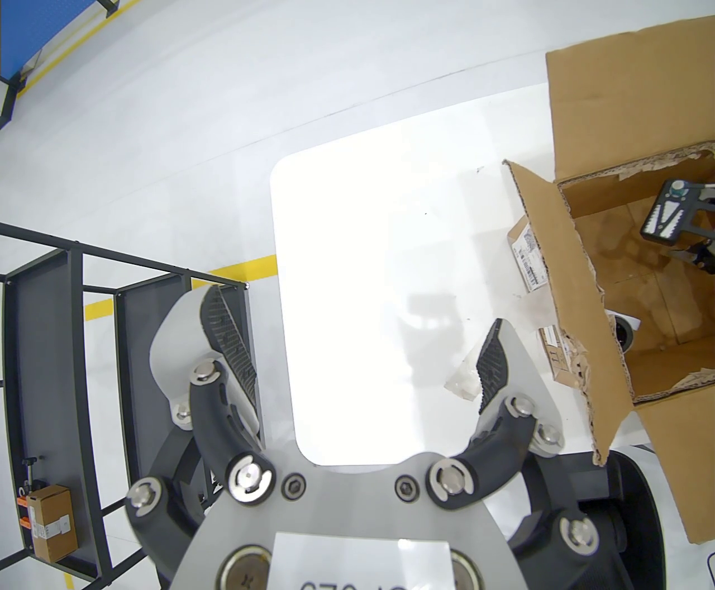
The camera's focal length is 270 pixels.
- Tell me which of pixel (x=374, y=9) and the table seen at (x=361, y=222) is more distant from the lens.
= pixel (x=374, y=9)
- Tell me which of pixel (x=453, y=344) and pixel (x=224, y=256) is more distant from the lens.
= pixel (x=224, y=256)
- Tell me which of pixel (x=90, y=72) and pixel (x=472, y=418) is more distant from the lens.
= pixel (x=90, y=72)
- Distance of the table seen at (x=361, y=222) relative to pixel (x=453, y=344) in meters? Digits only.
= 0.262
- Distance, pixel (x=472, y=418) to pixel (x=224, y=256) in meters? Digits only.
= 1.248
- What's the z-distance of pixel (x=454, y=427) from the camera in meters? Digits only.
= 0.410
